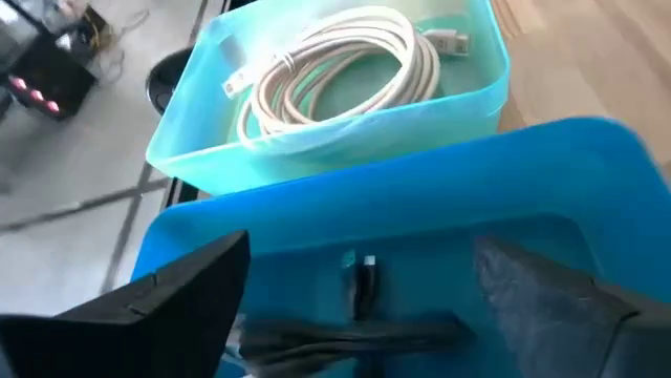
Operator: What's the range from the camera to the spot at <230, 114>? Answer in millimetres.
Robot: Depth: 343 millimetres.
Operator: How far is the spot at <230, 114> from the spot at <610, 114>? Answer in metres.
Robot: 0.312 metres or so.
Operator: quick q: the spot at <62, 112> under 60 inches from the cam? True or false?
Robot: false
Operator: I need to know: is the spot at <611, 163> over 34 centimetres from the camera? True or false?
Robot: false
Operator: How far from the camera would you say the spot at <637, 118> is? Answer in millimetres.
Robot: The spot at <637, 118> sits about 203 millimetres away.
